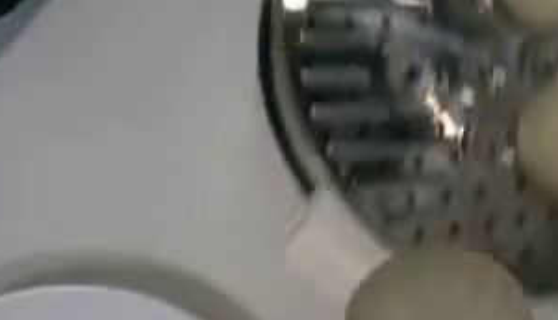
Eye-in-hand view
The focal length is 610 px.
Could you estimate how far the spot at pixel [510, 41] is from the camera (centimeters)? 39.5cm.
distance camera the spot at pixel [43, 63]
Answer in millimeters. 518mm.
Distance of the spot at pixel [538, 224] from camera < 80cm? Yes.
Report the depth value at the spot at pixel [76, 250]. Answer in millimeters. 498mm.
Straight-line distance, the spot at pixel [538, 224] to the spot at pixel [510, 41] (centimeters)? 12.6cm.
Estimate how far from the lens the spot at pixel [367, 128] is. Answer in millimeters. 380mm.
